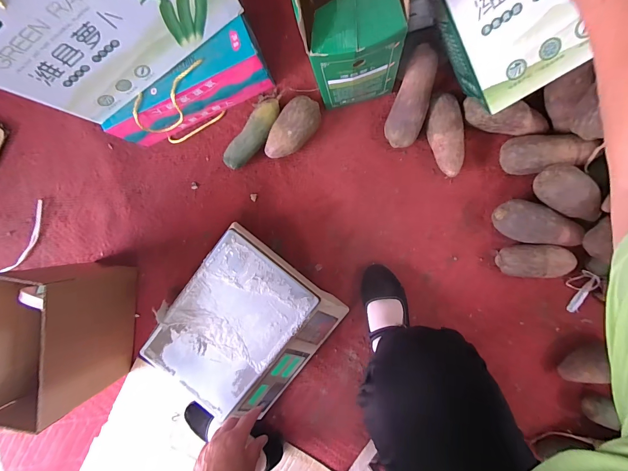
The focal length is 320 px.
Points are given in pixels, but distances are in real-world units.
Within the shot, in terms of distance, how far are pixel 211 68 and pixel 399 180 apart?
0.432 m

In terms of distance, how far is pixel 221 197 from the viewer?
0.740 meters

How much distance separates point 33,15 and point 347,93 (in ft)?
1.512

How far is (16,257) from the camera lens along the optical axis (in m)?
0.830

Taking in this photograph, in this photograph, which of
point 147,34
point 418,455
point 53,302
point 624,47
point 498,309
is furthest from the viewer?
point 498,309

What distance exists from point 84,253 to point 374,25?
2.729 feet

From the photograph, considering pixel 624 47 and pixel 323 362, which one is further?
pixel 323 362

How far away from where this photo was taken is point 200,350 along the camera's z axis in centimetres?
66.0

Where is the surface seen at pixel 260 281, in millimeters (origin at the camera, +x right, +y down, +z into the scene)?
(-107, 91, 633)

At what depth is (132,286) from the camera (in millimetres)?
769

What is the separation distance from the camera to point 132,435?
2.657 feet

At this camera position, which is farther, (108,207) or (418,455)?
(108,207)

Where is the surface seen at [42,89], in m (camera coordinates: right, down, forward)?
(-0.416, -0.224, 0.486)

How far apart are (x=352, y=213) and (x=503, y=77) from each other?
1.178ft

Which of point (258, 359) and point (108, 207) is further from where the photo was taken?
point (108, 207)

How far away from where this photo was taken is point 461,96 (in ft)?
2.037

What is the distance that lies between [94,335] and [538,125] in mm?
983

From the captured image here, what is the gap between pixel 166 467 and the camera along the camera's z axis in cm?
79.9

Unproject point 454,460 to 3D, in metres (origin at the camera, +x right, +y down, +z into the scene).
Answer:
(0.127, 0.203, 0.285)

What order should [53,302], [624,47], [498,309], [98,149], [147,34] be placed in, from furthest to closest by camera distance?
[98,149], [498,309], [53,302], [147,34], [624,47]

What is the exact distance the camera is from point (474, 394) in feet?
0.966

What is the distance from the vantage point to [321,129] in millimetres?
702

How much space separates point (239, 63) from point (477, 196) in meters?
0.543
